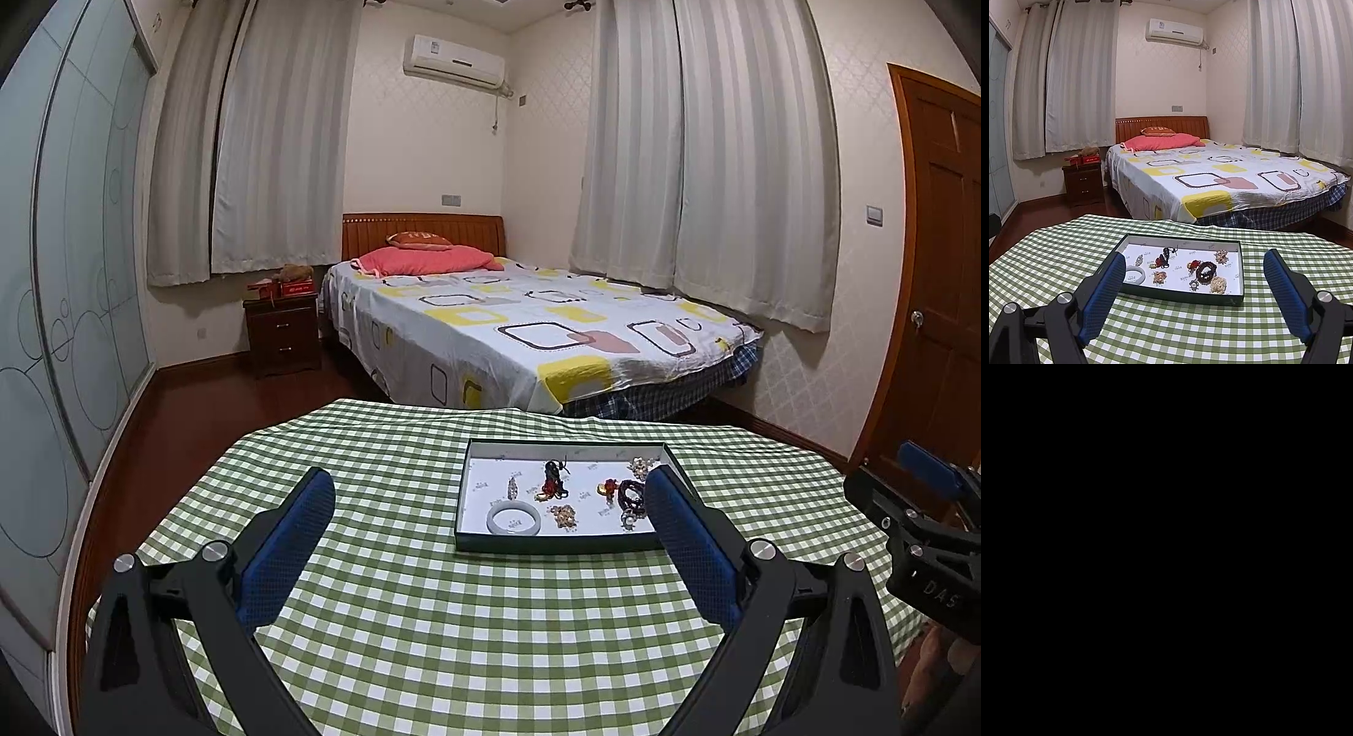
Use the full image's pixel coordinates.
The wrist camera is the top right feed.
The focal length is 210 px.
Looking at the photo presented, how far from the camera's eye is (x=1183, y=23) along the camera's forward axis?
8.414 feet

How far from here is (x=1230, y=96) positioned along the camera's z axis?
2614mm

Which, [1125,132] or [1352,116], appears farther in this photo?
[1125,132]

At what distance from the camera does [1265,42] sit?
1.700m

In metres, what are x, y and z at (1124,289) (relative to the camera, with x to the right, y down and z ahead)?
(-0.106, 0.226, 0.406)

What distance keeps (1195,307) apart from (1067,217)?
6.615 ft

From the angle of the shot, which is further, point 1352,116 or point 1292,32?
point 1292,32

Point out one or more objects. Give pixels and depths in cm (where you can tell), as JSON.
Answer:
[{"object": "shallow dark-rimmed tray", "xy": [1179, 296], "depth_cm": 37.5}, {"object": "green checked tablecloth", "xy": [1186, 343], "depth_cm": 28.3}, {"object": "dark beaded bracelet", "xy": [1205, 271]}, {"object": "bed", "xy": [1228, 183], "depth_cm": 97.0}, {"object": "pale jade bangle", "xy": [1135, 274]}]

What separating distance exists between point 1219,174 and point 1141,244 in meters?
0.660

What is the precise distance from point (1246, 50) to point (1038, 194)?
319.7 centimetres

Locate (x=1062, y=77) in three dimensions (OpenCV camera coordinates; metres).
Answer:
(-1.335, -1.284, 2.116)

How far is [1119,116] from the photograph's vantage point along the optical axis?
2668 millimetres

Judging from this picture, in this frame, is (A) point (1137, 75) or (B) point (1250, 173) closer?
(B) point (1250, 173)

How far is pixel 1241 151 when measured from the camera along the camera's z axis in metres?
2.065

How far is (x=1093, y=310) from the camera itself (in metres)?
0.072

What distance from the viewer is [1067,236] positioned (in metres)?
0.663

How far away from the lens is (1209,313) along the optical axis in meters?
0.348

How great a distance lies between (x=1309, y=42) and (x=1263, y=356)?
214.8cm
